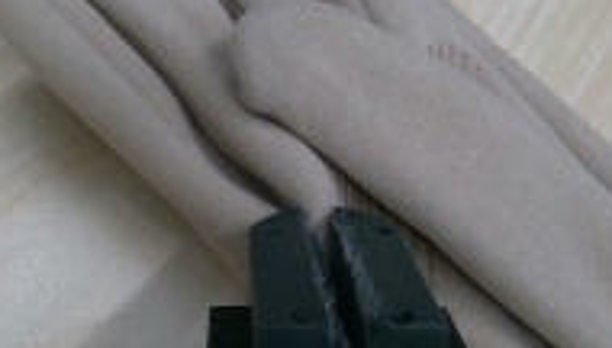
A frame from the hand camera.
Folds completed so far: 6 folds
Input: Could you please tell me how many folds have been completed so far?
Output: 6 folds
Input: Work out which of point 455,188 and point 545,91 is closer to the camera.
Output: point 455,188
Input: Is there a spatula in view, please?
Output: No, there isn't.
Input: need distance the glove near 475,143 to point 455,188
Output: 1.0 cm
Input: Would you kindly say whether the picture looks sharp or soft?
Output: Rather soft and blurry.
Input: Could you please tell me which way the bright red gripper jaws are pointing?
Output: The jaws are black, pointing upward.
Input: How far is point 384,236 from where the picture was taken?
Output: 9.5 cm
